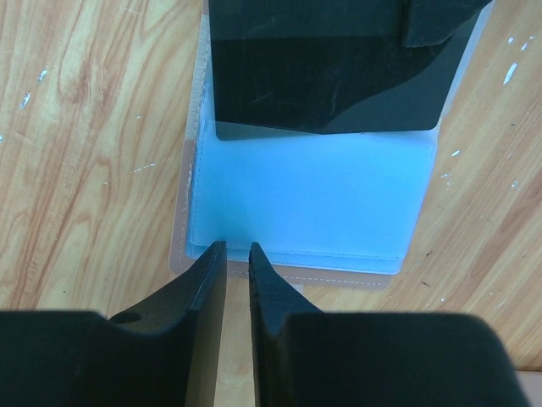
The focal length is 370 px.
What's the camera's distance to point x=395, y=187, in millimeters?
It's roughly 151 mm from the lens.
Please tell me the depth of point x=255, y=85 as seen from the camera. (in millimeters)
About 121 mm from the camera.
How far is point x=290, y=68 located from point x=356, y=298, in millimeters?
Roughly 120 mm.
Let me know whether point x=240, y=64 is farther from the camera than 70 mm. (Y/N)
Y
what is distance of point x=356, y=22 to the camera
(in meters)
0.115 m or so.
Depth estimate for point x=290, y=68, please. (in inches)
Its depth is about 4.7 in.
